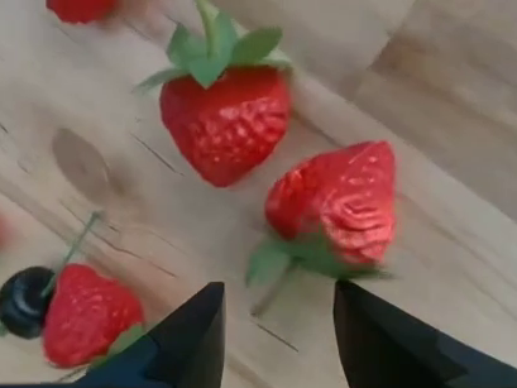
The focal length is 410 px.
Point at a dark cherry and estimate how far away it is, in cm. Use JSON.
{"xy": [23, 307], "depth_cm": 13.9}
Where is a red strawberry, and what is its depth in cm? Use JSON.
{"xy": [95, 310], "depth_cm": 12.7}
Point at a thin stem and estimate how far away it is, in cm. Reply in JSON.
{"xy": [95, 214], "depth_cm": 14.2}
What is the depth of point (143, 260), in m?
0.141
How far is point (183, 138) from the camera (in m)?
0.098
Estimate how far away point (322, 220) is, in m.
0.090
